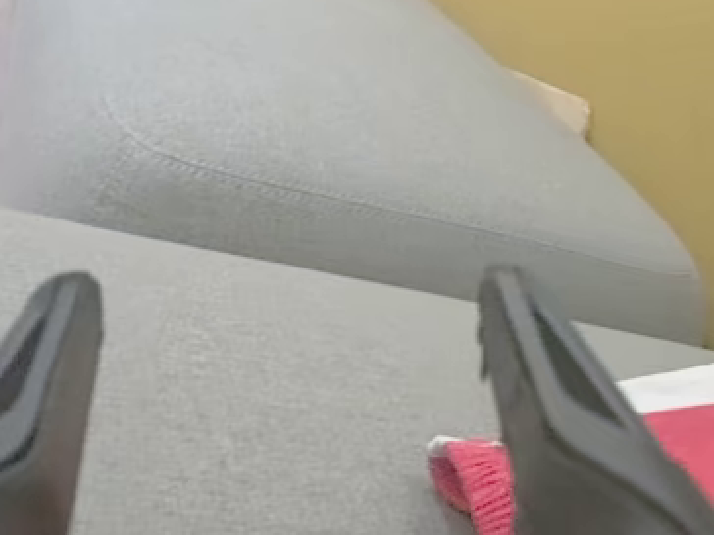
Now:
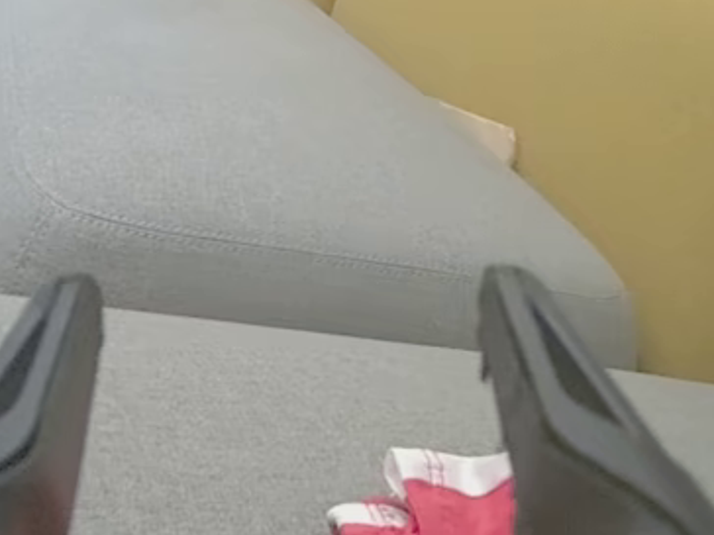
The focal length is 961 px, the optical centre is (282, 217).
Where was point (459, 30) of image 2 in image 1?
out of view
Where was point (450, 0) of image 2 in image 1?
out of view
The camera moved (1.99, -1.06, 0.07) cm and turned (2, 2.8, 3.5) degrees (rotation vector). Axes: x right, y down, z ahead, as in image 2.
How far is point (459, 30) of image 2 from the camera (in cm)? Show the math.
Same point in image 1: out of view, so can't triangulate
Depth by eye ≈ 129.5 cm
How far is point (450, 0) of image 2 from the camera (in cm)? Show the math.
Same point in image 1: out of view, so can't triangulate
Depth by eye ≈ 134.6 cm
